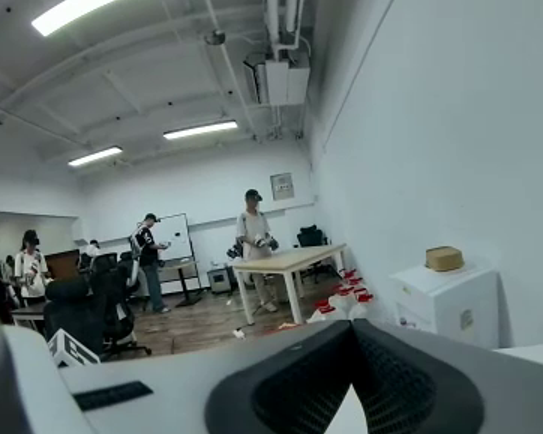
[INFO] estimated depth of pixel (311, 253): 2.60 metres
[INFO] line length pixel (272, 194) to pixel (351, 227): 2.72 metres
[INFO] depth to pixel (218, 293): 4.59 metres
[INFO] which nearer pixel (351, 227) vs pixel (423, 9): pixel (423, 9)
